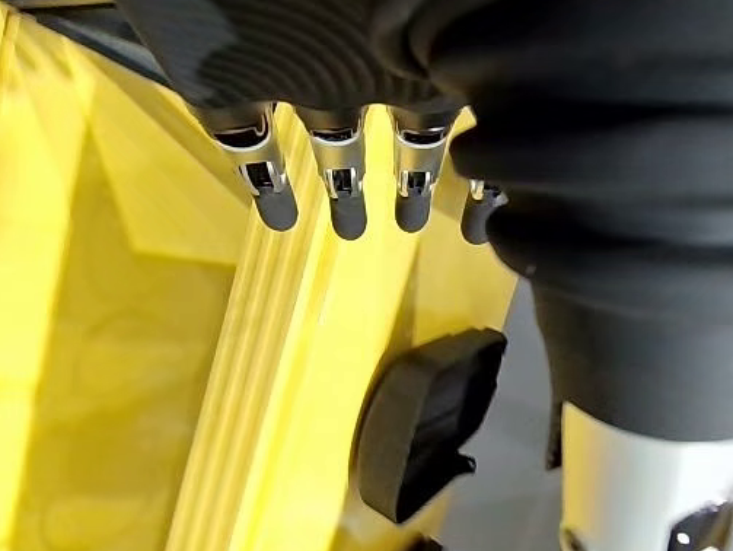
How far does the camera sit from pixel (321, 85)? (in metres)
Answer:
Around 0.090 metres.
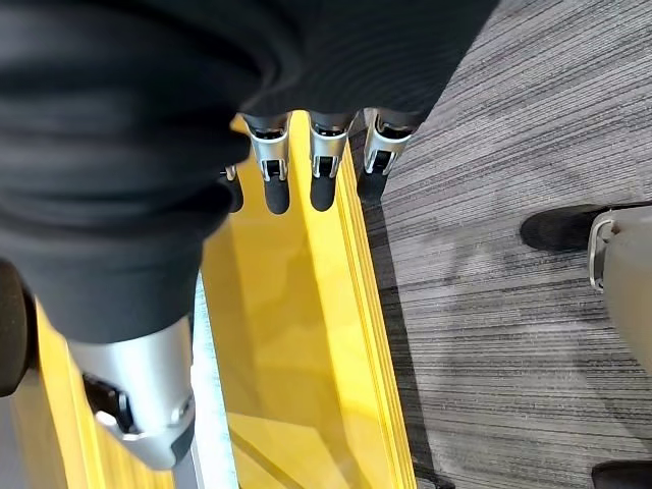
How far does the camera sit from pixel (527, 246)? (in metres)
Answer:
Around 0.507 metres.
